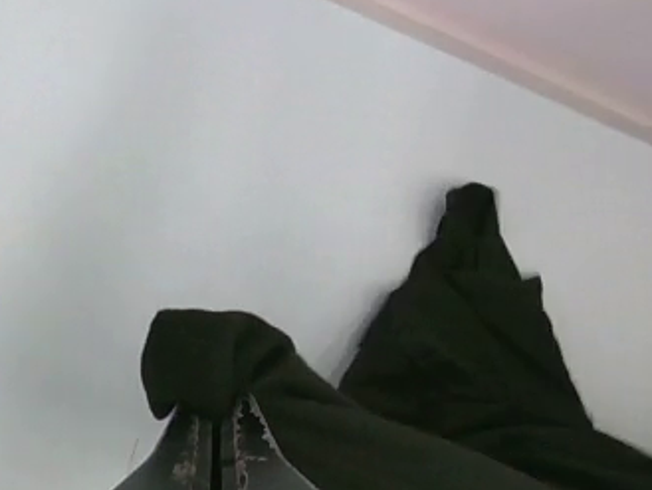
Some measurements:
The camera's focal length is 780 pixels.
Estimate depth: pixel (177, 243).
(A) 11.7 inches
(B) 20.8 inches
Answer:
(B)
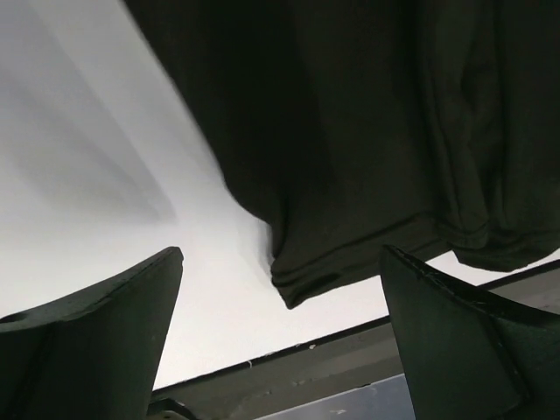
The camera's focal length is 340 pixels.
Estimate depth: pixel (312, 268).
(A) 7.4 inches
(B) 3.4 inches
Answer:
(A)
